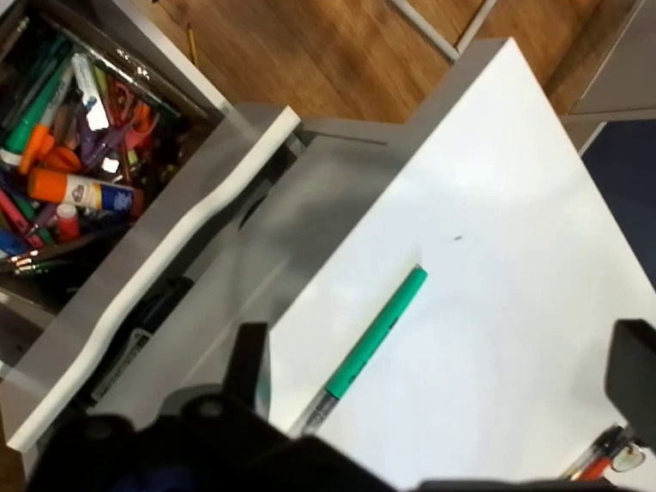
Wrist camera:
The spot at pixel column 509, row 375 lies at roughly 454 millimeters from the camera.
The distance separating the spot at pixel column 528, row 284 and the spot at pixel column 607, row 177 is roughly 924 millimeters.
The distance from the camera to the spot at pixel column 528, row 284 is 439 millimeters.
